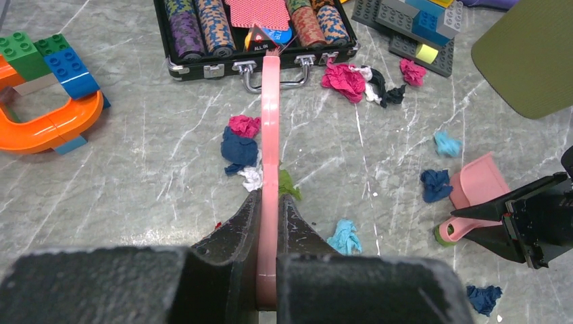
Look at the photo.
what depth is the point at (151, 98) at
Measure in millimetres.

around 401 millimetres

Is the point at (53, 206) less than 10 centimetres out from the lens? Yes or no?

no

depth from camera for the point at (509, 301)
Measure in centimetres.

around 42.1 centimetres

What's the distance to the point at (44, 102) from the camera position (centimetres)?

around 36.7 centimetres

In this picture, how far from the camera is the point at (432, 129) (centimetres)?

around 49.6 centimetres

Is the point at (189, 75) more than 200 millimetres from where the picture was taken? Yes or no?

yes

